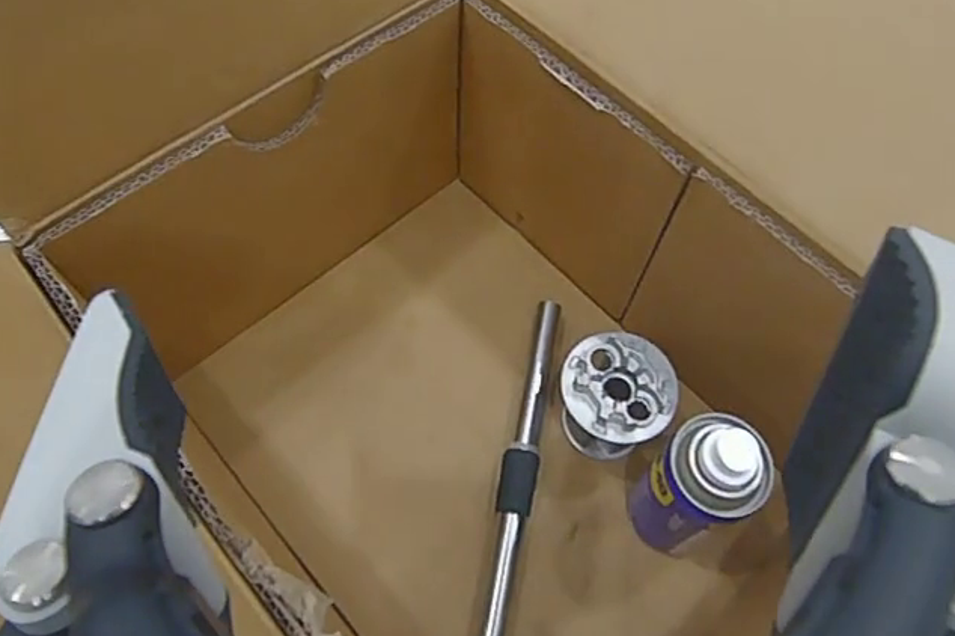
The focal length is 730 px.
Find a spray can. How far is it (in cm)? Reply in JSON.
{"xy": [711, 477], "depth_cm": 30.4}
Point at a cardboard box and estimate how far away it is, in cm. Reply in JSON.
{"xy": [190, 35], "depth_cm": 28.9}
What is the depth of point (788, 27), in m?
0.295
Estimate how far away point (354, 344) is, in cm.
41.6
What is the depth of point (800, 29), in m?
0.293
